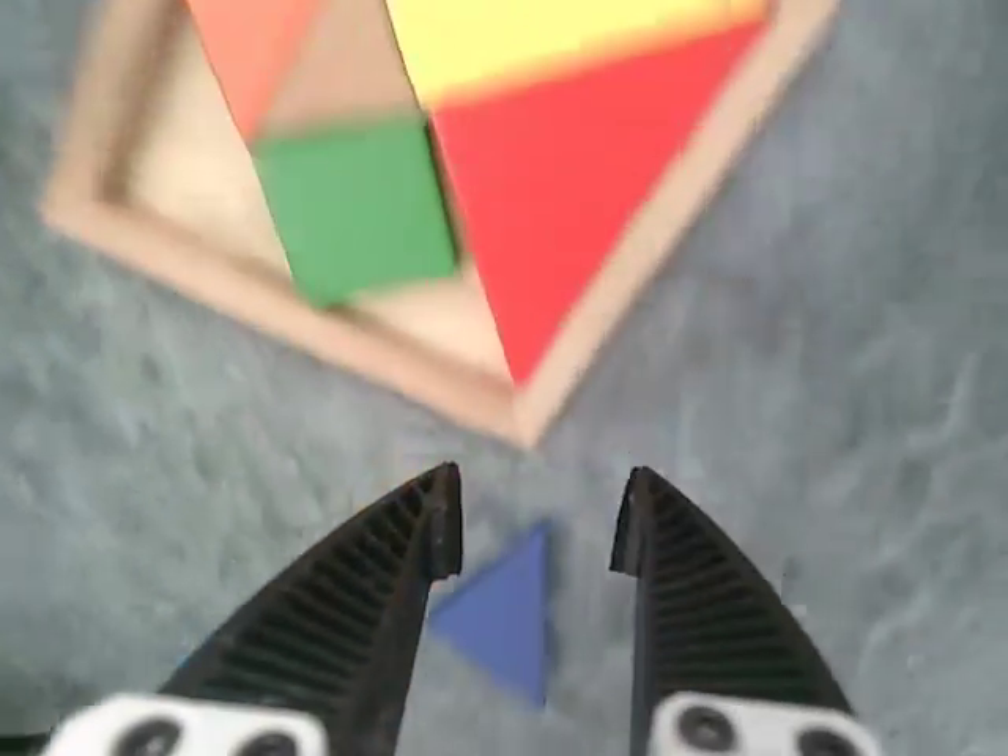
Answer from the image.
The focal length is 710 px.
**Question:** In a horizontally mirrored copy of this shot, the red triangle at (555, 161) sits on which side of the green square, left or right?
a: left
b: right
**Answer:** a

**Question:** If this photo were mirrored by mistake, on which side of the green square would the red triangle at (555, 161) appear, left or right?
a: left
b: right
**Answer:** a

